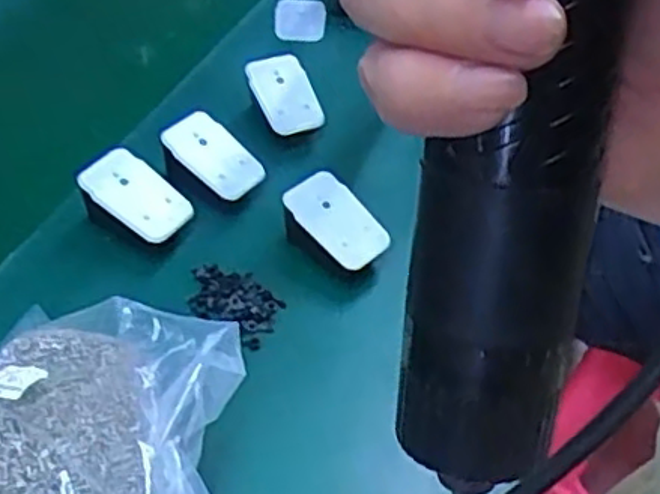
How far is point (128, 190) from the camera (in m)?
0.575
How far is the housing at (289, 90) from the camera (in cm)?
68.1
